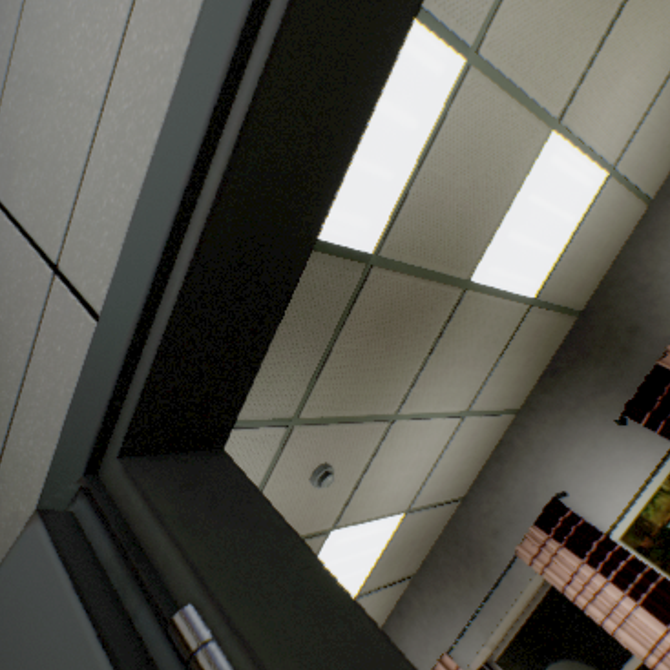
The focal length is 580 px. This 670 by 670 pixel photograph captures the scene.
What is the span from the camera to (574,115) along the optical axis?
3.64m

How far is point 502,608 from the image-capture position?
220 inches

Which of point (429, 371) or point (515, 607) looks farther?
point (515, 607)

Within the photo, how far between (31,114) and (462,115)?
90.3 inches

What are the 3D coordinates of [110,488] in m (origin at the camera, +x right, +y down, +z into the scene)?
(-0.33, 0.22, 0.80)

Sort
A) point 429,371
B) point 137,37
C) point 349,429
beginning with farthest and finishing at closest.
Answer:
1. point 429,371
2. point 349,429
3. point 137,37

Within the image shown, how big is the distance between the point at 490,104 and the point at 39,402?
2731mm

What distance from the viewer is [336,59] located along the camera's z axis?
0.72 m

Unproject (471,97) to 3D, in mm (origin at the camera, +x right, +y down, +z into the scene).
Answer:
(623, -1125, 2919)

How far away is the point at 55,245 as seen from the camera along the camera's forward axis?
38.2 inches

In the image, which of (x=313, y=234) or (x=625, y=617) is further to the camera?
(x=625, y=617)

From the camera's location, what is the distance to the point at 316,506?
3.98 meters

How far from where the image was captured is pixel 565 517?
517 centimetres

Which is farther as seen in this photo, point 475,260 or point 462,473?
point 462,473

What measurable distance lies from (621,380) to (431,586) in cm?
267

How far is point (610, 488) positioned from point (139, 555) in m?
5.12

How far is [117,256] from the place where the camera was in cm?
83

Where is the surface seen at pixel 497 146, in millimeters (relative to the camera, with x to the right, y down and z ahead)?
(828, -993, 3271)

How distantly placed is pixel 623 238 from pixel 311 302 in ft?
10.9

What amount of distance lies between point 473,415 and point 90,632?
461 centimetres

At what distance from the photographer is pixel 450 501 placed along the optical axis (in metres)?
5.71

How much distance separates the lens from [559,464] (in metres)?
5.37

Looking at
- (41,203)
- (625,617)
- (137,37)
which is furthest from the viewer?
(625,617)
